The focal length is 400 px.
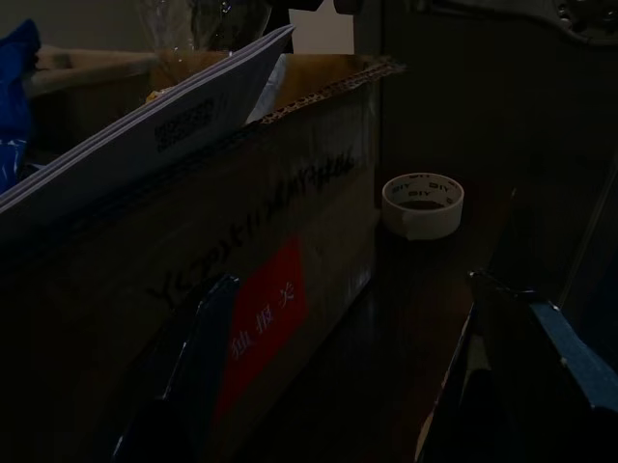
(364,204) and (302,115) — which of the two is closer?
(302,115)

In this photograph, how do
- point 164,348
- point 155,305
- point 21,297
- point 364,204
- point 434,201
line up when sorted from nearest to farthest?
point 164,348 < point 21,297 < point 155,305 < point 364,204 < point 434,201

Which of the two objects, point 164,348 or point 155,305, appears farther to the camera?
point 155,305

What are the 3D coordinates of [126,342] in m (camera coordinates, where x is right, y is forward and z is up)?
(-0.063, 0.133, -0.038)

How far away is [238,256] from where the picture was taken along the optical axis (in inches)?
6.91

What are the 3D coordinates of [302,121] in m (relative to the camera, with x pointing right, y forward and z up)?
(-0.004, 0.186, 0.052)

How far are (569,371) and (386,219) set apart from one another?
0.364 meters

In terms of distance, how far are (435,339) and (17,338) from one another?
26.4cm

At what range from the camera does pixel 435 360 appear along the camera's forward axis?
0.913 feet

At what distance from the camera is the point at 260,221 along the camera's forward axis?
18.2 centimetres

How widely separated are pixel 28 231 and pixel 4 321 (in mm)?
27

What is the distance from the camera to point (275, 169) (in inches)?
7.07

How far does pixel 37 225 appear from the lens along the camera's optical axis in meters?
0.091

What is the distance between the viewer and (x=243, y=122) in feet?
0.476

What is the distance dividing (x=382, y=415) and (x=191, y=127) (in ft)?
0.710

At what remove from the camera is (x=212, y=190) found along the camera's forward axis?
14.8 centimetres

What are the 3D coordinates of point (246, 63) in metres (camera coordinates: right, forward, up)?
(-0.017, 0.101, 0.043)

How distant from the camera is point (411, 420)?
24.2 cm

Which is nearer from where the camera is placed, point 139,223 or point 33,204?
point 33,204

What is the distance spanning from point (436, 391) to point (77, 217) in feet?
0.785

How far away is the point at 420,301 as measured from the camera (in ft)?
1.086

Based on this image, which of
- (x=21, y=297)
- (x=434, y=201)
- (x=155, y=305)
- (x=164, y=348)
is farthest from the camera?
(x=434, y=201)

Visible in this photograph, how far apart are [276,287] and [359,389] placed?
105 millimetres
